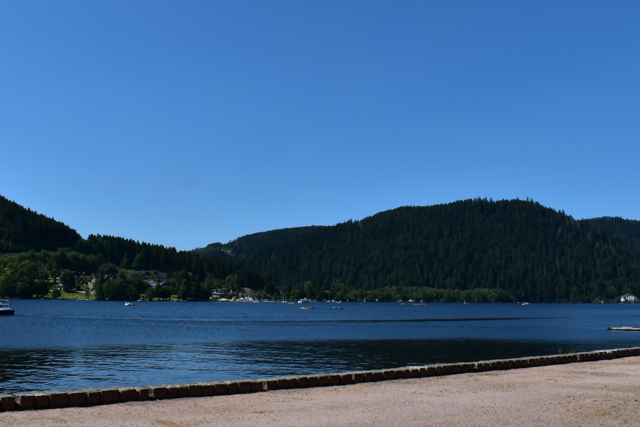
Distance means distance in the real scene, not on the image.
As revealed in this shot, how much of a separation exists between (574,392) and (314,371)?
68.9ft

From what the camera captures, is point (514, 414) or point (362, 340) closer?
point (514, 414)

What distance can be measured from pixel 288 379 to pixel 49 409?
7.10 m

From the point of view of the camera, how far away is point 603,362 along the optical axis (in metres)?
28.7

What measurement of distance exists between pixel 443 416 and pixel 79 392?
8.92m

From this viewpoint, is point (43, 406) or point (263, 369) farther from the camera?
point (263, 369)

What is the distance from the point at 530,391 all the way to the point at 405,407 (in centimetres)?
512

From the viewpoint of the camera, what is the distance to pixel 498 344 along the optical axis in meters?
68.4

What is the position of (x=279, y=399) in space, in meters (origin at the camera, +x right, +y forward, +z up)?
(-1.11, 17.04, -5.10)

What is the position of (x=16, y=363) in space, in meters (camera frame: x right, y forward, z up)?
(-20.93, 43.00, -10.33)

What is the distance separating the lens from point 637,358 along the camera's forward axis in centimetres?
3043

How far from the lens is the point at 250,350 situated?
56145 mm

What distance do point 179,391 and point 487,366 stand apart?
514 inches

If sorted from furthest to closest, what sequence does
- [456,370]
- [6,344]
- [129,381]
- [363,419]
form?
1. [6,344]
2. [129,381]
3. [456,370]
4. [363,419]

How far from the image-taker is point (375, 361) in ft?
154

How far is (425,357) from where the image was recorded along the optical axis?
5137cm

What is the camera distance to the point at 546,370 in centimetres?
2489

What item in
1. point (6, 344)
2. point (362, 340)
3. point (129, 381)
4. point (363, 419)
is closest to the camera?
point (363, 419)

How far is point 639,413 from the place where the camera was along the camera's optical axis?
49.4 ft

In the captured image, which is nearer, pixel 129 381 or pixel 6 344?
pixel 129 381

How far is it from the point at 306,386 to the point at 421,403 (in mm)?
4480

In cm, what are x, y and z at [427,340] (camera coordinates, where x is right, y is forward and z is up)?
(1326, 7651, -1570)

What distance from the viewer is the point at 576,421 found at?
13874mm
